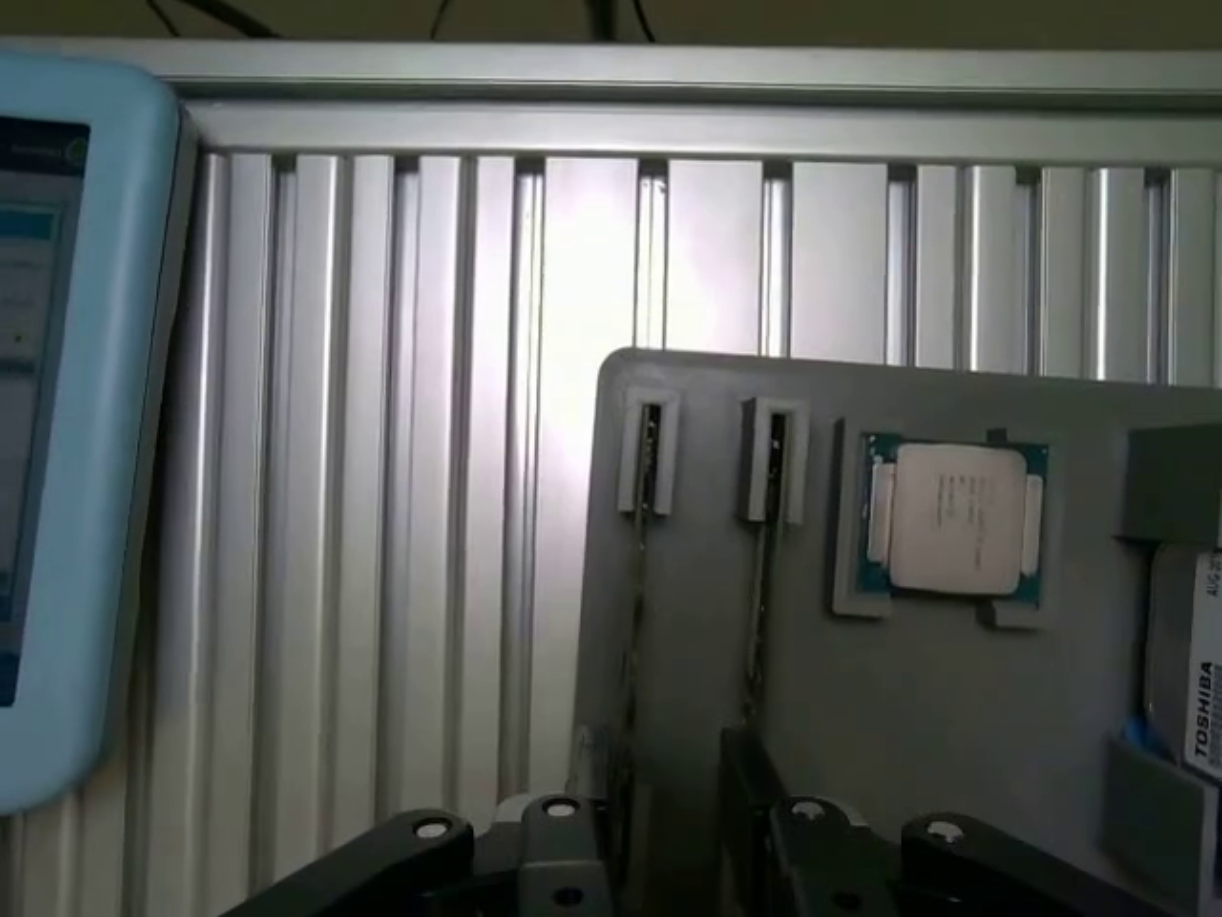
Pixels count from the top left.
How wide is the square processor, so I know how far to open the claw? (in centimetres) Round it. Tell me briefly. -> About 5 centimeters across.
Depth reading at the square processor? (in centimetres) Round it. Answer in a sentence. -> It's 21 centimeters away.
